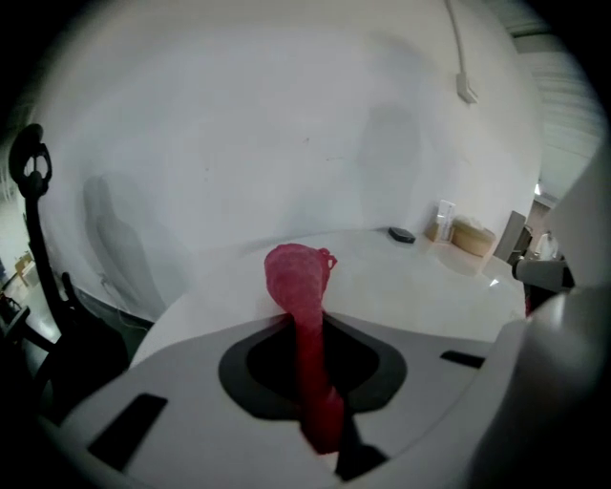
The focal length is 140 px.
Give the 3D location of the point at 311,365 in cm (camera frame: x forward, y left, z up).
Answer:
(8.2, -0.3, -8.4)

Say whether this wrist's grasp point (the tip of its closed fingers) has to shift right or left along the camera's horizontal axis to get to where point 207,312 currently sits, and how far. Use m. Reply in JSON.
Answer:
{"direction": "left", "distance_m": 0.126}

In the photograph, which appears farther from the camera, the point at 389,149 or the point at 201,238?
the point at 201,238

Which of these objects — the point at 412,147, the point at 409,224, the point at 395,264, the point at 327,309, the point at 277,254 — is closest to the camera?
the point at 277,254

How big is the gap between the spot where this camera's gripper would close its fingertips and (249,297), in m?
0.105

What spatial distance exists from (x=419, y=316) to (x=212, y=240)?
1.639 ft

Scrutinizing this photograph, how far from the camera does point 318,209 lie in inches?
14.46

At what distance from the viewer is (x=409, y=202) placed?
0.379m

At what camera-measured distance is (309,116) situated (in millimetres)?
260

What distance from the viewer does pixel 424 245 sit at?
0.360 metres

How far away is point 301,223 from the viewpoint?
379 mm

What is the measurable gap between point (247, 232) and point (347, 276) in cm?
28.5

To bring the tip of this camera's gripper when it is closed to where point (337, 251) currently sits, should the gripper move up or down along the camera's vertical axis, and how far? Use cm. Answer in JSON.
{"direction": "up", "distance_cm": 3.7}

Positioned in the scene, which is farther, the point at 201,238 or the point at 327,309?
the point at 201,238

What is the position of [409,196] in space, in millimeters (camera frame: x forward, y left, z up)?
(369, -308, 143)

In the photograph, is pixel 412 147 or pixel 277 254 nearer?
pixel 277 254

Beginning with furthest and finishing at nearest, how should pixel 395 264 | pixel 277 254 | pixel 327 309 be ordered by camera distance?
pixel 395 264, pixel 327 309, pixel 277 254

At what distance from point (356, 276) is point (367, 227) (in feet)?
0.733

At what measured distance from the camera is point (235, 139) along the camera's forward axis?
26.6cm

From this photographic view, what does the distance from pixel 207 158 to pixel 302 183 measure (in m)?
0.242

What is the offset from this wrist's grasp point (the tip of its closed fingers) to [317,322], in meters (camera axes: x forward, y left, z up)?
(-0.017, 0.001, -0.002)

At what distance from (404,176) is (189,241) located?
2.164 ft

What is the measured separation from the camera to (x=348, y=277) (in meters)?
0.227

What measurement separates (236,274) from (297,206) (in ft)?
0.739

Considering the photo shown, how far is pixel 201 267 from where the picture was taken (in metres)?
0.417

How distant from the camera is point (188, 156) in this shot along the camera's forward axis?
26.3 centimetres

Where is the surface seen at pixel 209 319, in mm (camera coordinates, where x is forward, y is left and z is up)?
(135, 111, -87)
